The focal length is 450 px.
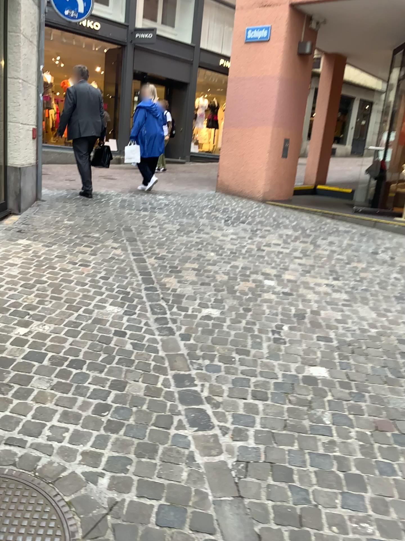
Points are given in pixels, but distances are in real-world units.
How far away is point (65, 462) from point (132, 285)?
1.87m

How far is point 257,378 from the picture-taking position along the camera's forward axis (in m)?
2.49

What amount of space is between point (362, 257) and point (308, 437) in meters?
3.13

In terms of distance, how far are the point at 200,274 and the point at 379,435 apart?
2122mm

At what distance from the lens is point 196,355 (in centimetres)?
267

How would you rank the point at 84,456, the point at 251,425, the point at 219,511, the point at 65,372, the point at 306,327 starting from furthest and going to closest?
the point at 306,327
the point at 65,372
the point at 251,425
the point at 84,456
the point at 219,511

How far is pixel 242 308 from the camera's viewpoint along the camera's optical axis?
10.9 feet

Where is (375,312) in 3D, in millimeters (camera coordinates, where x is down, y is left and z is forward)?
(366, -1321, 3432)

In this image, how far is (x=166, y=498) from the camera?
65.9 inches

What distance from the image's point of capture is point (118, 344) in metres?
2.66

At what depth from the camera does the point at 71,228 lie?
4.84 m

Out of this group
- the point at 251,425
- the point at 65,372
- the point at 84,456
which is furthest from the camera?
the point at 65,372

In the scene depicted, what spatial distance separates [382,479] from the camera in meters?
1.85

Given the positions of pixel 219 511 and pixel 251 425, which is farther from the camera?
pixel 251 425

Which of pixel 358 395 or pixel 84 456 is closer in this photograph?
pixel 84 456

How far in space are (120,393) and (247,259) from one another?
8.00 feet

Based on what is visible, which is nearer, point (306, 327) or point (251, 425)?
point (251, 425)

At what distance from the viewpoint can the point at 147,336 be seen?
2.81 m

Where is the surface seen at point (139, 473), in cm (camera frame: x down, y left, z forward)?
(82, 24, 177)

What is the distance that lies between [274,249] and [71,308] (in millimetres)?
2501

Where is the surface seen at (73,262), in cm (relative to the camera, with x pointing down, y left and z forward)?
(-2, 109, 383)

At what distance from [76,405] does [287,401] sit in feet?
3.42

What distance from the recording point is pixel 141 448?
1893 millimetres
